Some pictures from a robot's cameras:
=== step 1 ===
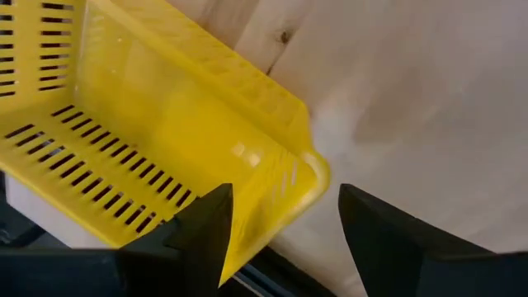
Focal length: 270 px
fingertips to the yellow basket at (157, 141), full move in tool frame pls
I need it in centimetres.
8.1 to the left, 0.2 up and 6.7 forward
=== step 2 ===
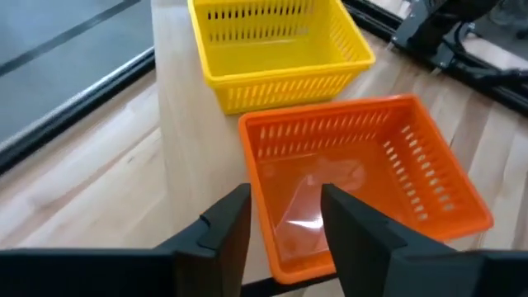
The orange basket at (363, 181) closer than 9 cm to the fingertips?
no
